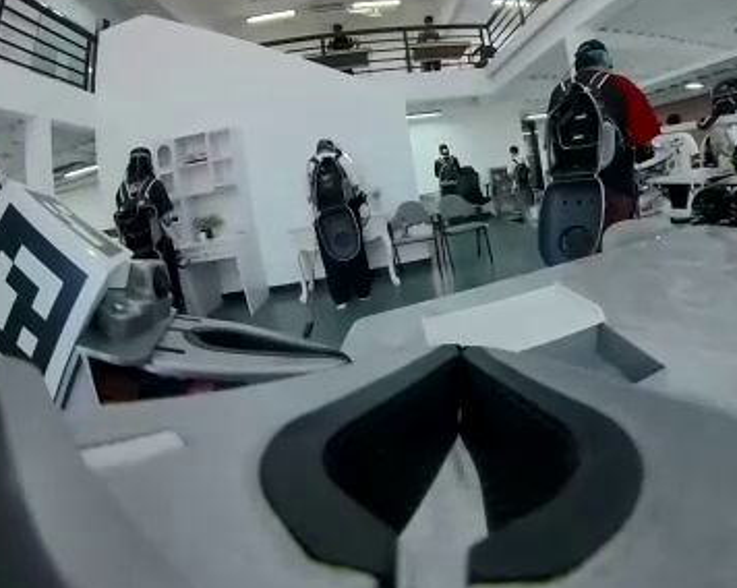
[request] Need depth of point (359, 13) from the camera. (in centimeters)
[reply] 511.3 centimeters from the camera.
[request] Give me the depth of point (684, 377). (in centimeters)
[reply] Approximately 27.7 centimeters.
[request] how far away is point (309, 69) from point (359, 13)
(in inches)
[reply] Around 163.6 inches.
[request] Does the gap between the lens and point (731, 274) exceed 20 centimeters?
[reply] Yes
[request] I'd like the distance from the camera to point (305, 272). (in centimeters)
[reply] Maybe 346.3 centimeters.
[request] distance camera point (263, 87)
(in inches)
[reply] The depth is 116.8 inches.
